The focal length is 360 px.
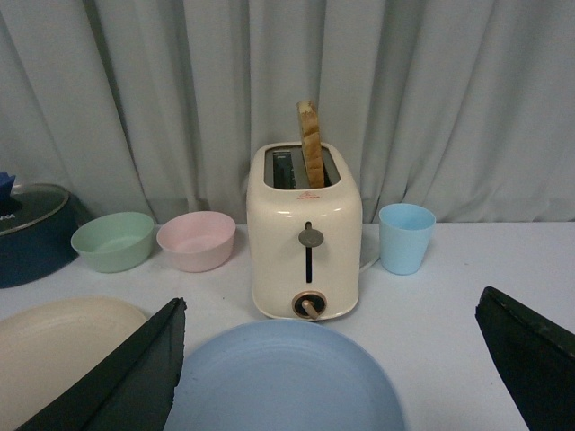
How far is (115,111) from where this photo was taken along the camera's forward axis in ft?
1.70

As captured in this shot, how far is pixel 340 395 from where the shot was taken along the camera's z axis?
34.3cm

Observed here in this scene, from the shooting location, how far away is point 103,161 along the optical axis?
1.817ft

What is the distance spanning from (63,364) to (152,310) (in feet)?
0.36

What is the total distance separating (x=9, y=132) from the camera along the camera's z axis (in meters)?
0.54

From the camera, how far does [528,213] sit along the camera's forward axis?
607 mm

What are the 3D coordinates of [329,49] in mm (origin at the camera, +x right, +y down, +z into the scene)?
(52, -215, 451)

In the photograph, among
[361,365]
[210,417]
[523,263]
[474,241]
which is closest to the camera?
[210,417]

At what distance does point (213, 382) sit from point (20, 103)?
48.0 cm

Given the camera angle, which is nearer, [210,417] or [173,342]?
[173,342]

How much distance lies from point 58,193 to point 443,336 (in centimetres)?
58.7

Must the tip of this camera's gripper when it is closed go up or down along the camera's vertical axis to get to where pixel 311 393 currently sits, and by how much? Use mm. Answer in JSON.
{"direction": "down", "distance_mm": 147}

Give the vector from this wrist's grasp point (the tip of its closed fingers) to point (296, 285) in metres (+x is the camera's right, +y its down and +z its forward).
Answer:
(0.001, 0.050, 0.292)

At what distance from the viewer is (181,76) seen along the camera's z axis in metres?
0.49

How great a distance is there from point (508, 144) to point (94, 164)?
63.2cm

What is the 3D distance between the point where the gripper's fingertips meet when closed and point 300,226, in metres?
0.26

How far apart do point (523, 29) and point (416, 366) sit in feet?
1.43

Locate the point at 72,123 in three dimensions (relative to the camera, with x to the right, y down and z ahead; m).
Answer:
(-0.314, -0.141, 0.517)

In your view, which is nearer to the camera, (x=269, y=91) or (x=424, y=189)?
(x=269, y=91)

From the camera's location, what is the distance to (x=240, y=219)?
618 millimetres

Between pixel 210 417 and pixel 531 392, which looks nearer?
pixel 531 392

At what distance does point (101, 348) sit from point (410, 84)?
0.50 meters

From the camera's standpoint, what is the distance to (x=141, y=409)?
0.246ft

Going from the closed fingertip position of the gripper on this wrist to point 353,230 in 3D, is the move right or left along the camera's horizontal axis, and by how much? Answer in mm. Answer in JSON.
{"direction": "right", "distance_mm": 61}

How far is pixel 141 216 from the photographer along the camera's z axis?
1.920 feet

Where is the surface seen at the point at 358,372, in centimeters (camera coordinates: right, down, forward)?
(7.1, 15.2, 35.5)

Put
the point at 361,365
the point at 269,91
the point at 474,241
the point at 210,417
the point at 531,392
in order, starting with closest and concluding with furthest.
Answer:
the point at 531,392 → the point at 210,417 → the point at 361,365 → the point at 269,91 → the point at 474,241
